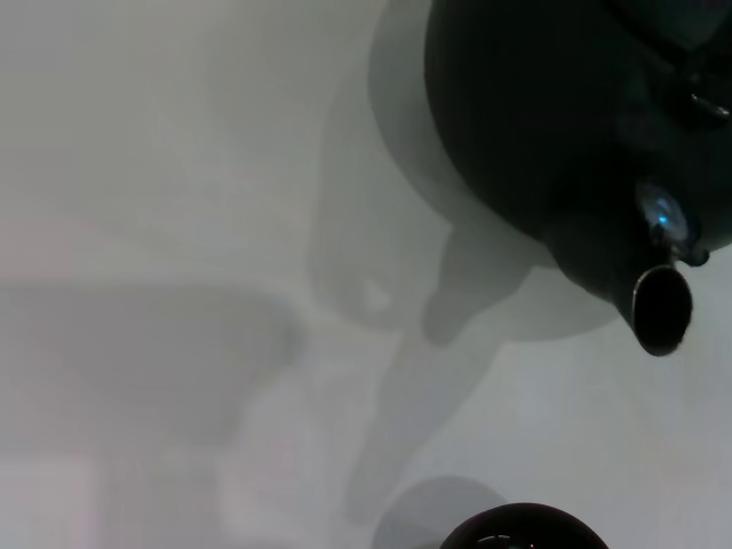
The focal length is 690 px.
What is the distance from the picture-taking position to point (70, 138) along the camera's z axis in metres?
0.236

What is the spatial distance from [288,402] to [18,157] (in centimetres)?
12.0

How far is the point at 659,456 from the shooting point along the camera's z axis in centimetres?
23.1

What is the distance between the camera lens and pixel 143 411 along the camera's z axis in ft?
0.692

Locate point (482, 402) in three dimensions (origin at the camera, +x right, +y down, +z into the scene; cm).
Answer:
(4.0, 4.1, 22.8)

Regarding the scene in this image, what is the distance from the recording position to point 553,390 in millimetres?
233

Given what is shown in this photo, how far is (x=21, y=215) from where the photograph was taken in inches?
8.84

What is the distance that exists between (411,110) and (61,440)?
0.533ft

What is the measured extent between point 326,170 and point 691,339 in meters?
0.141

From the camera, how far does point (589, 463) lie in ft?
0.742

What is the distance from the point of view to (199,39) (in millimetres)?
256

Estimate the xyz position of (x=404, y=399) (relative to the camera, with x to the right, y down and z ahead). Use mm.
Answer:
(15, 39, 224)

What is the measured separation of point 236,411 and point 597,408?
11.8 cm

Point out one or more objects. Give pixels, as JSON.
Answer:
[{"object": "teapot", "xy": [538, 127]}]

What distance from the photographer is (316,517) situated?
20.8cm
